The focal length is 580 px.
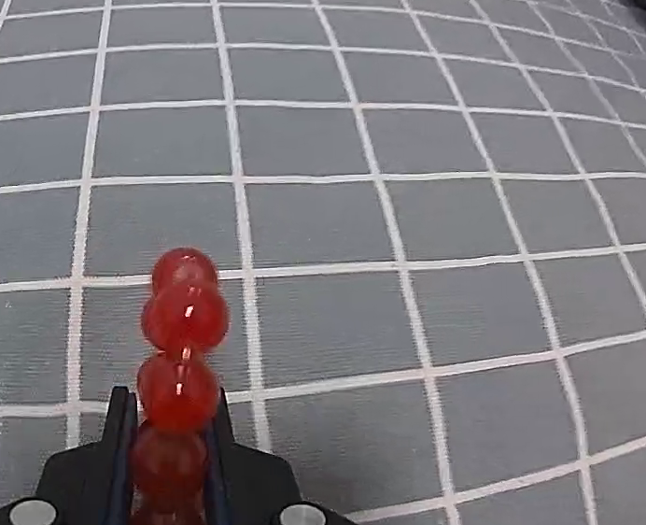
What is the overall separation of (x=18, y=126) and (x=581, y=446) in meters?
0.217

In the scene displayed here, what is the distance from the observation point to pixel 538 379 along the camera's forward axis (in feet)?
0.562

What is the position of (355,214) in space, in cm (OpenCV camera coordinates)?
(1.1, -1.6, 19.0)

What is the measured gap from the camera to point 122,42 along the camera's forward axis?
21.5 centimetres

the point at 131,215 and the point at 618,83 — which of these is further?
the point at 618,83

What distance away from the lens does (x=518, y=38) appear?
287 millimetres

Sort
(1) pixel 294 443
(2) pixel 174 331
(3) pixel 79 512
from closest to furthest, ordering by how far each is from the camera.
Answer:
(3) pixel 79 512
(2) pixel 174 331
(1) pixel 294 443

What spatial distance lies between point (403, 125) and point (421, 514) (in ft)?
0.465

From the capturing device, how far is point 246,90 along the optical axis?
0.213 meters

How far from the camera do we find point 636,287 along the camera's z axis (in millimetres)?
201

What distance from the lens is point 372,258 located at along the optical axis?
182 mm

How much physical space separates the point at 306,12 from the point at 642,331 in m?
0.198

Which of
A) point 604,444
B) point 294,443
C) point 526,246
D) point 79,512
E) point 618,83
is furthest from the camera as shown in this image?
point 618,83

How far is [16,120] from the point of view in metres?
0.180

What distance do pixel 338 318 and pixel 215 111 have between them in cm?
9.0

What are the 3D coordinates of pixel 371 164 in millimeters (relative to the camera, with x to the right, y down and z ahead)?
(18, -34, 204)

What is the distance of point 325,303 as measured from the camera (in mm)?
169

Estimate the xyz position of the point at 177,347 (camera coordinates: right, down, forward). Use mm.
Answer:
(-29, 17, 112)

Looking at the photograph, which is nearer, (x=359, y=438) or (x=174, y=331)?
(x=174, y=331)

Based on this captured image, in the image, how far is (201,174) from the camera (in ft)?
0.604

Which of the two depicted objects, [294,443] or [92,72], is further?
[92,72]

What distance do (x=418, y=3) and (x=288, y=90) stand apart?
11.7 centimetres
